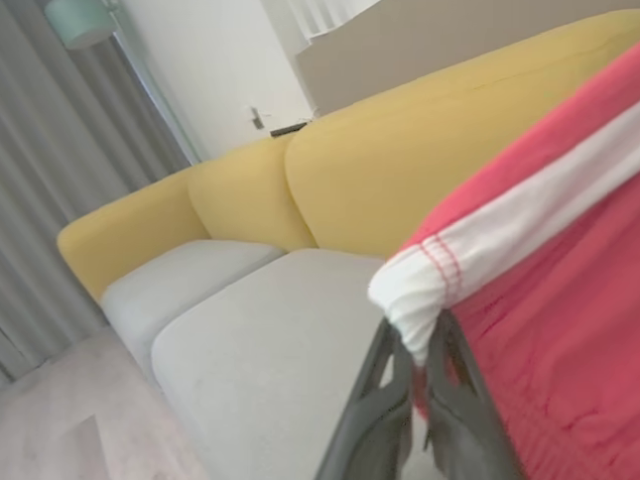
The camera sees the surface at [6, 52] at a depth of 3.12m.
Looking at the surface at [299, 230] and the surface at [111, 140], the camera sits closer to the surface at [299, 230].
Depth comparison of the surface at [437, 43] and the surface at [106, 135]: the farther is the surface at [106, 135].
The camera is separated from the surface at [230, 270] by 1.68m.
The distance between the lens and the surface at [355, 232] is 1.34m.
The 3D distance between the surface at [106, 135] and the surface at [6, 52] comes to 0.63m.
